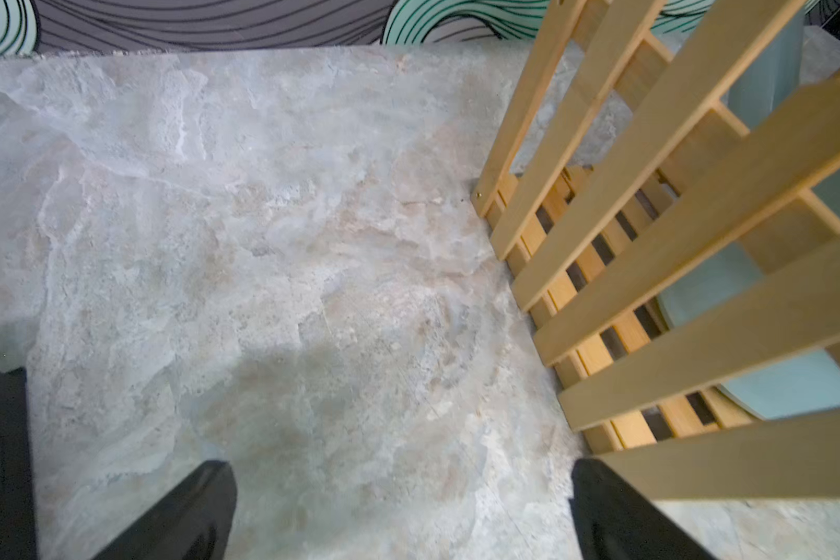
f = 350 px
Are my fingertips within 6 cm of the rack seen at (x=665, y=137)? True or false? False.
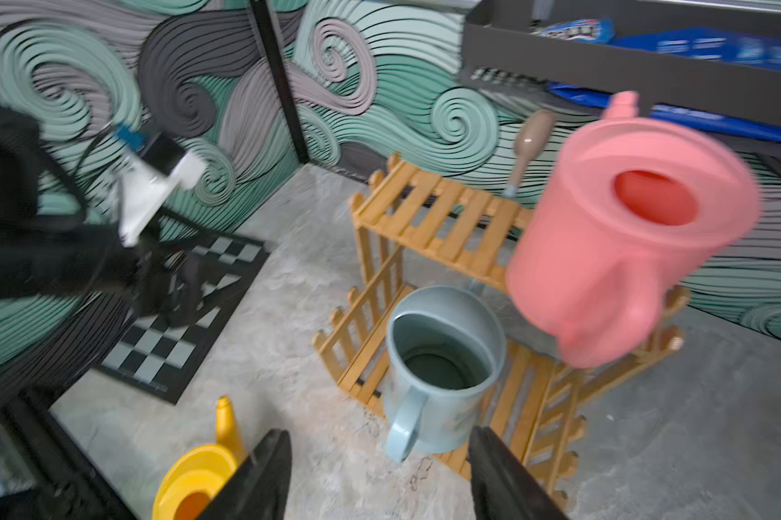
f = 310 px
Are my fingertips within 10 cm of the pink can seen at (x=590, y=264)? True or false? False.
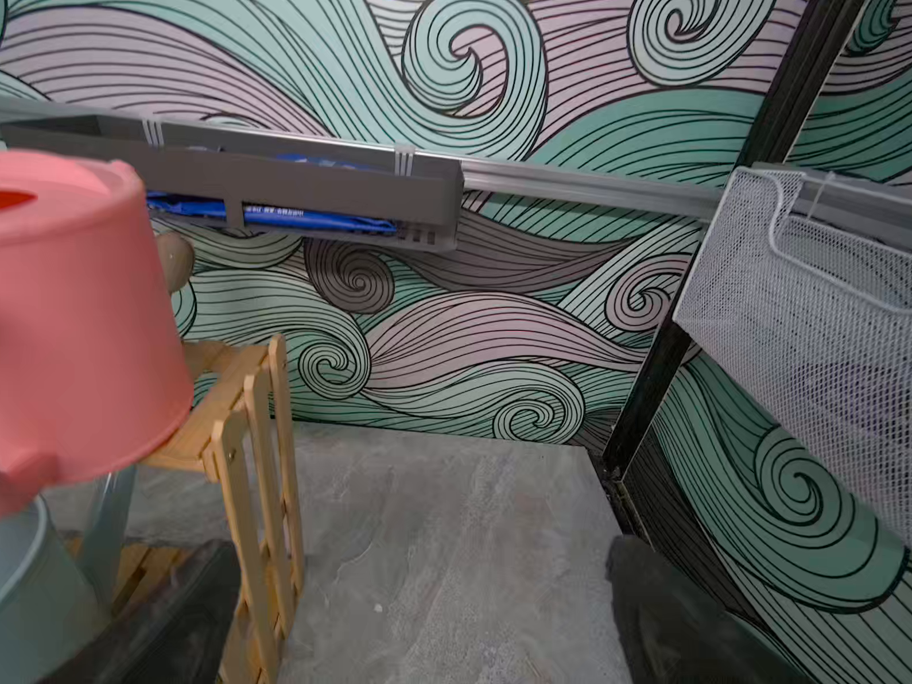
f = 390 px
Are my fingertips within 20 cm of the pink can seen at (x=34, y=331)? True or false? True.
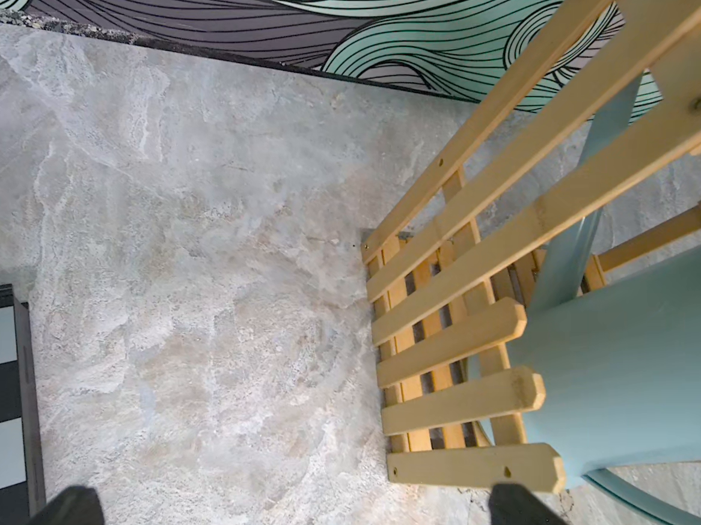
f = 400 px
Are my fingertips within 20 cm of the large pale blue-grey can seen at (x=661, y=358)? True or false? False.
